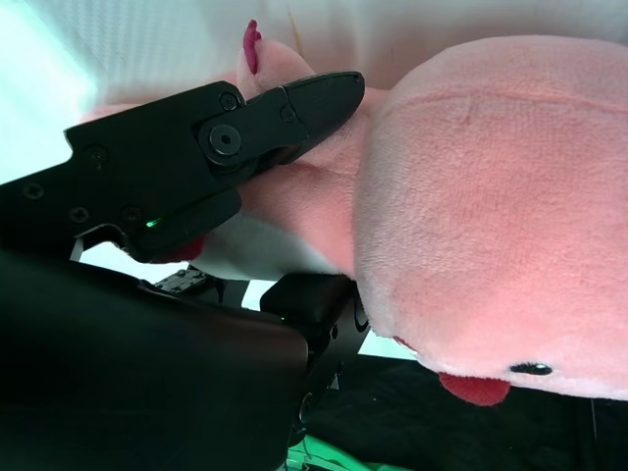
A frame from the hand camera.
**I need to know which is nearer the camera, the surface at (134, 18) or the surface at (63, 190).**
the surface at (63, 190)

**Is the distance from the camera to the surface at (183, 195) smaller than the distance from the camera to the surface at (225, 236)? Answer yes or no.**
yes

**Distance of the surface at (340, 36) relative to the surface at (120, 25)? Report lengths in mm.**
78 mm

